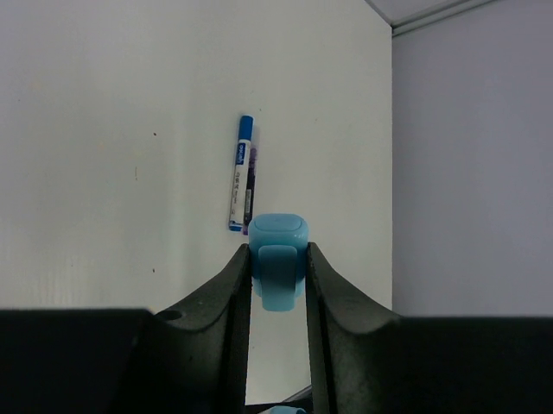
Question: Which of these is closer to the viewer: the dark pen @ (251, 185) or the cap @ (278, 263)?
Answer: the cap

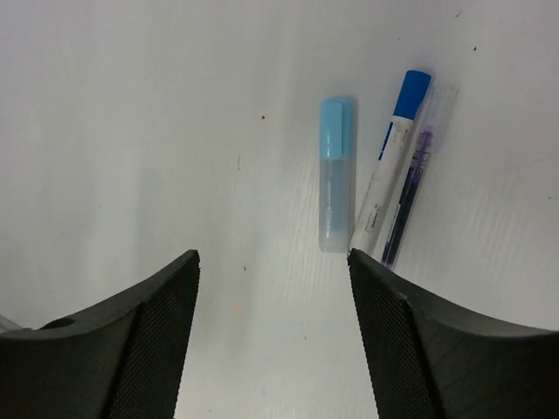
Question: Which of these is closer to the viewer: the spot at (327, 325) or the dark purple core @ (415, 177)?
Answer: the dark purple core @ (415, 177)

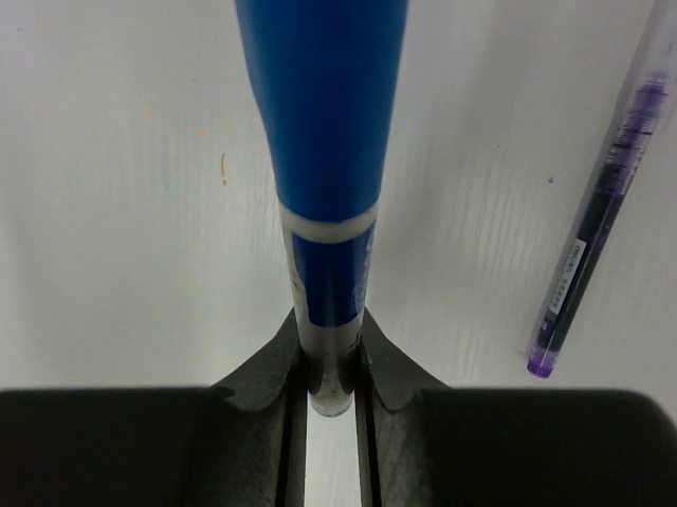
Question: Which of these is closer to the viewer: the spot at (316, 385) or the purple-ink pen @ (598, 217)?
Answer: the spot at (316, 385)

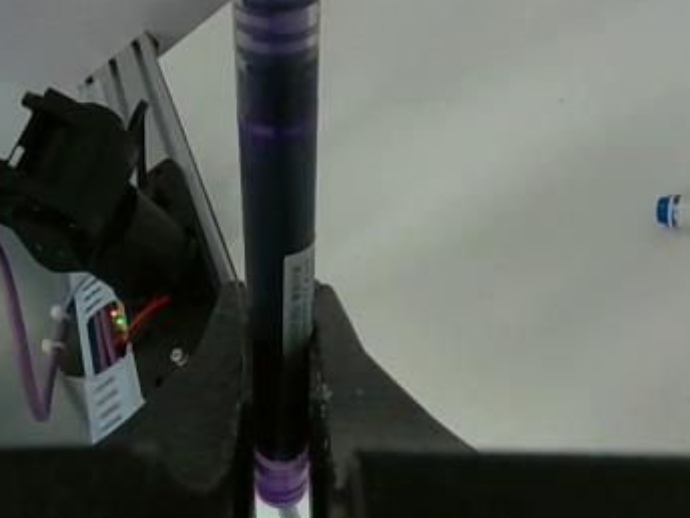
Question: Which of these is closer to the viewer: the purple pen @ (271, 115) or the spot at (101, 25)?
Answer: the purple pen @ (271, 115)

